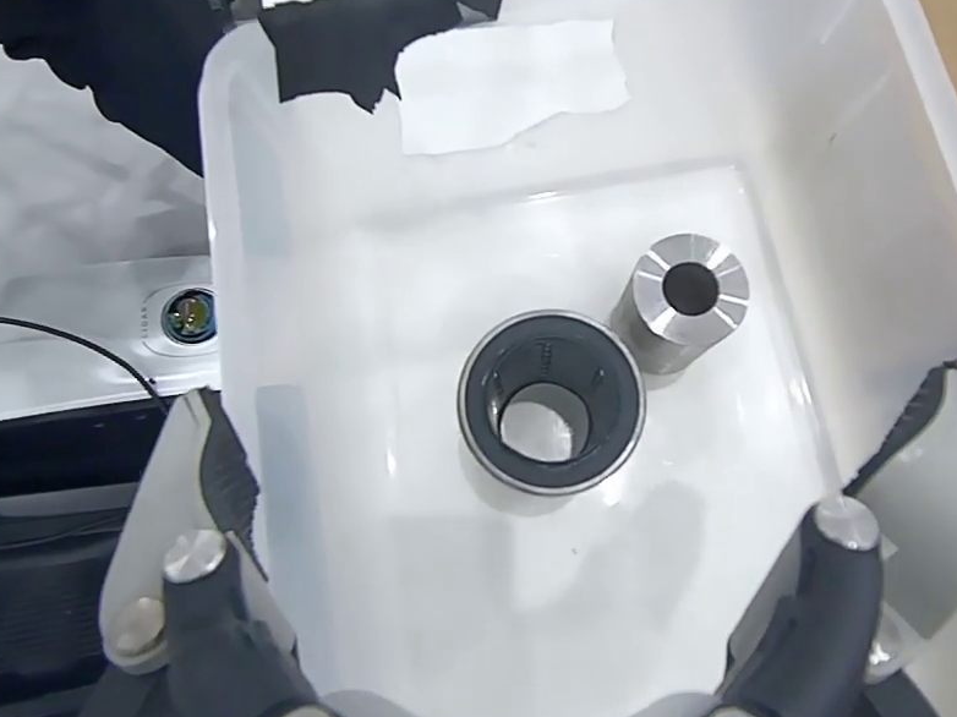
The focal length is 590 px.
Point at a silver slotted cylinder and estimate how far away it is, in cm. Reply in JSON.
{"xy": [687, 296], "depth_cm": 18.9}
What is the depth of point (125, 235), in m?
0.833
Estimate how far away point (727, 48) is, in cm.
18.5
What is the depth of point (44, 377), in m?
0.441
